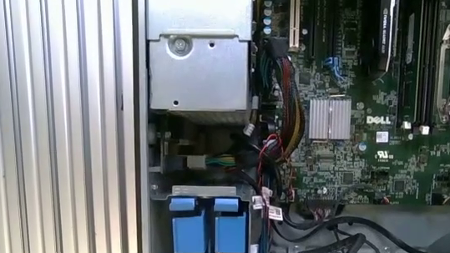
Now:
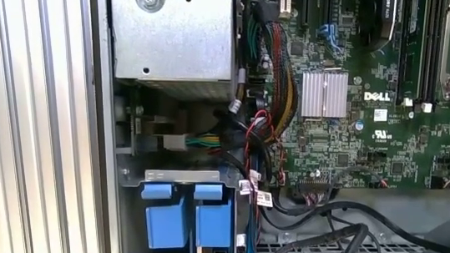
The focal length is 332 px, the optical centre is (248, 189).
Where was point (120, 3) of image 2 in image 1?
[156, 49]
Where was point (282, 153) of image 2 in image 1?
[291, 171]
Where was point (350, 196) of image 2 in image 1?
[355, 212]
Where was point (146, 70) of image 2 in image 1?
[176, 102]
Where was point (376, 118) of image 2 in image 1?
[378, 140]
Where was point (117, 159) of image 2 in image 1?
[149, 176]
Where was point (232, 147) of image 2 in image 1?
[246, 166]
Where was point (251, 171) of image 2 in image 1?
[263, 188]
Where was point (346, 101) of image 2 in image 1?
[350, 124]
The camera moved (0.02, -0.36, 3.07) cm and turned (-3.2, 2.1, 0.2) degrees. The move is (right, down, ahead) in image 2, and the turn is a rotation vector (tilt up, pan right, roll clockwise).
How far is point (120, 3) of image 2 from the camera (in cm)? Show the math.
Same point in image 1: (156, 49)
Lens distortion: small
Corrected for the turn = (156, 49) rotated by (3.2, -2.1, -0.2) degrees = (140, 25)
Shift in y = 25 − 3 = 22 px
Pixels from centre = 25 − 189 = -164 px
Depth = (focal length × move down − pixels from centre × move ahead) ÷ shift = (332 × (-0.36) − (-164) × 3.07) ÷ 22 = (-119.52 − (-503.48)) ÷ 22 = 383.96 ÷ 22 = 17.5 cm
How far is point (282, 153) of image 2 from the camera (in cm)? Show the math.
Same point in image 1: (291, 171)
Lens distortion: small
Corrected for the turn = (291, 171) rotated by (3.2, -2.1, -0.2) degrees = (279, 152)
Shift in x = 279 − 282 = -3 px, too small to triangulate
Depth by eye ≈ 32.9 cm
